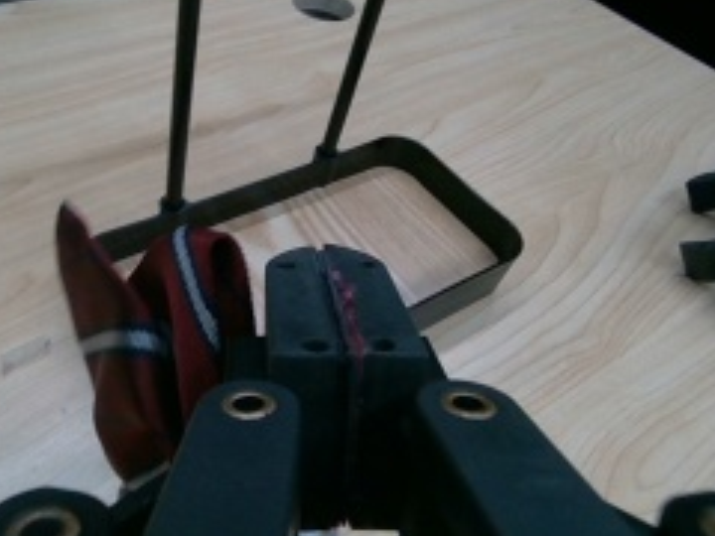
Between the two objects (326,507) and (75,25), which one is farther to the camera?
(75,25)

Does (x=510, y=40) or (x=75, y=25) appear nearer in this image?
(x=75, y=25)

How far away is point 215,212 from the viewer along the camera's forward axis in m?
0.308

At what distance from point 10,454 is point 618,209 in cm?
35.7

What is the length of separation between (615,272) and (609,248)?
18mm

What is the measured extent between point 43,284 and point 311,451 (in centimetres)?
23.8

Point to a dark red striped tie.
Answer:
(138, 340)

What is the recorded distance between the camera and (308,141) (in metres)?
0.389

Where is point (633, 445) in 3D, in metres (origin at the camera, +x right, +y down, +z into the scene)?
(0.119, 0.078, 0.304)

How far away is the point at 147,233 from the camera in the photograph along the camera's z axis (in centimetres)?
28.4

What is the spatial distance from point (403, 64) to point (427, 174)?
142 millimetres

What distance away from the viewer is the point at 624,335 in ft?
1.138

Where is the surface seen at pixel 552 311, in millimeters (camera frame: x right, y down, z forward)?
(96, 22, 345)

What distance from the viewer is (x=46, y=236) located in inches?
11.60

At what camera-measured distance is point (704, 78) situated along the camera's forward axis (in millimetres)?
558

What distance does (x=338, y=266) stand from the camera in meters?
0.112

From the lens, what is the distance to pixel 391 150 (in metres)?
0.372

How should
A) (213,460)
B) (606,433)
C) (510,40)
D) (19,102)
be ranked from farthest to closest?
(510,40) → (19,102) → (606,433) → (213,460)
